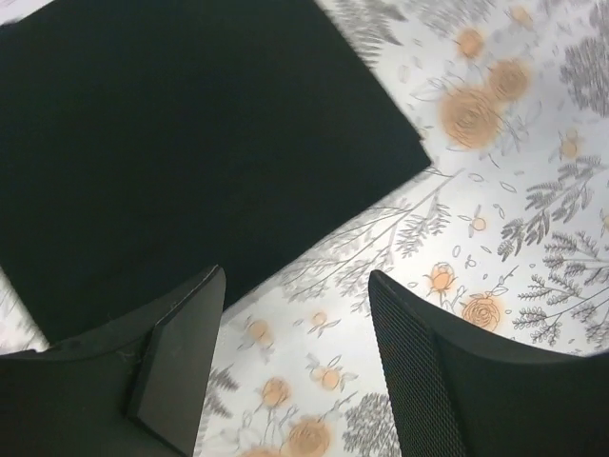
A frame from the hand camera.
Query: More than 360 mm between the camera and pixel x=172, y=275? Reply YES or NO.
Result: NO
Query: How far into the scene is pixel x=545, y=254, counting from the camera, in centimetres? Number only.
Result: 26.5
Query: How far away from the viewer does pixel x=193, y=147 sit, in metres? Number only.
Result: 0.249
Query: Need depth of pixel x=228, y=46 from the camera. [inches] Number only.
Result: 10.0
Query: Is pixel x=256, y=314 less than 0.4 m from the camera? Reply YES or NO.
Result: YES
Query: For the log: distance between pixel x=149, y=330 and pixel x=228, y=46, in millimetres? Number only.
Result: 228
